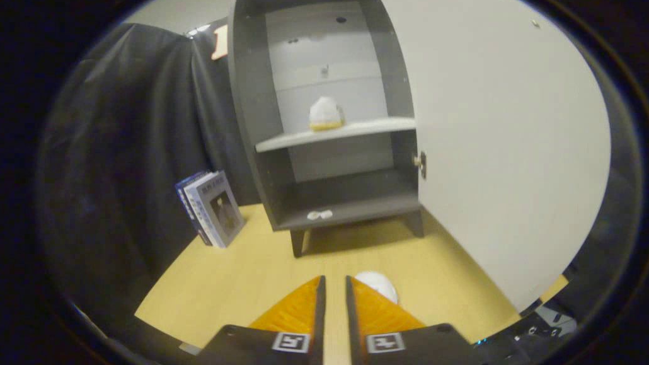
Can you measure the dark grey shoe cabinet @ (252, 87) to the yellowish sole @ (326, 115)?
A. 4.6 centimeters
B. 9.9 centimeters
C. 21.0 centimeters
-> C.
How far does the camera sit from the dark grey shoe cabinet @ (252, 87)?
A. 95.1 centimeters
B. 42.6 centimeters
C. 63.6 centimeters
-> B.
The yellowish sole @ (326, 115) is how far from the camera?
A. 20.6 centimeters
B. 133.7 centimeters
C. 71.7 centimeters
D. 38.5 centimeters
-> D.
